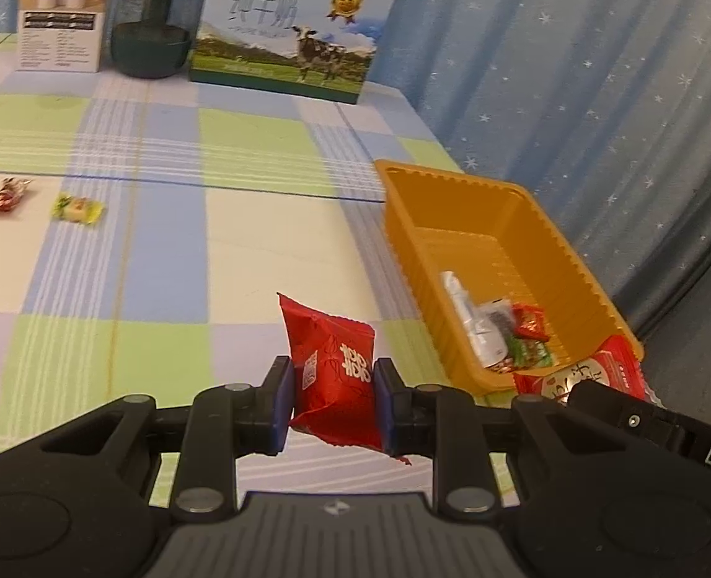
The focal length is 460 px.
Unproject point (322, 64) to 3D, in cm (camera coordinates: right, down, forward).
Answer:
(-4.9, -34.4, 65.1)

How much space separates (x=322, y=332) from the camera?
0.516 feet

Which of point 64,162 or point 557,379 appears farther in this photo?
point 64,162

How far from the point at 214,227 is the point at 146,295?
0.106m

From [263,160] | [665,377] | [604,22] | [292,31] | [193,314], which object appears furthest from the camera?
[665,377]

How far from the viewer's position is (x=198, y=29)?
21.81 inches

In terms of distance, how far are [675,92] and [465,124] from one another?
0.555 m

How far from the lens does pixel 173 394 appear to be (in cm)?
28.9

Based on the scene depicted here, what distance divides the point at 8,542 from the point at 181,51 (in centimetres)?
68.2

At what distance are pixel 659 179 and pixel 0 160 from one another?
129.9 cm

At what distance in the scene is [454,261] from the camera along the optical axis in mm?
502

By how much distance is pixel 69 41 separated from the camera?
0.491 m

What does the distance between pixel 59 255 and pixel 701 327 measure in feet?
4.394

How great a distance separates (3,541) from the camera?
0.042 m

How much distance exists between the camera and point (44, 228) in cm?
33.5

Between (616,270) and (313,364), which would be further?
(616,270)

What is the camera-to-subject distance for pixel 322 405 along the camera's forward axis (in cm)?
13.6

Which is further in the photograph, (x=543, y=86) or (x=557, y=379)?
(x=543, y=86)

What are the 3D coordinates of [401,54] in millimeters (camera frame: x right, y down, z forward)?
(97, -472, 854)

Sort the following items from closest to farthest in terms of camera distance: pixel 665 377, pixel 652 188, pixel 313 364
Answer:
pixel 313 364
pixel 652 188
pixel 665 377

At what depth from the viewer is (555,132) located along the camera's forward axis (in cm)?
99.2

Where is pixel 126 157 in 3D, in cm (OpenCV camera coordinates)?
(-24.3, -13.6, 43.5)

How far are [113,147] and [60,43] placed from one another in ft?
0.816
